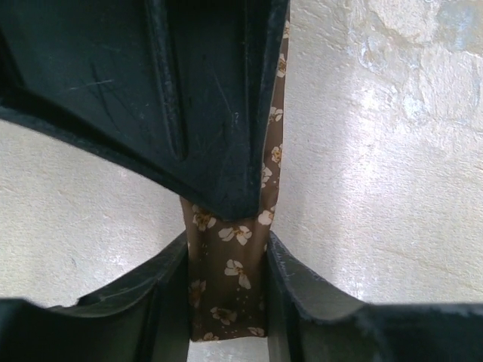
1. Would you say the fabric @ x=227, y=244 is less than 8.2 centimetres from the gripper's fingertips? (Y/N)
Y.
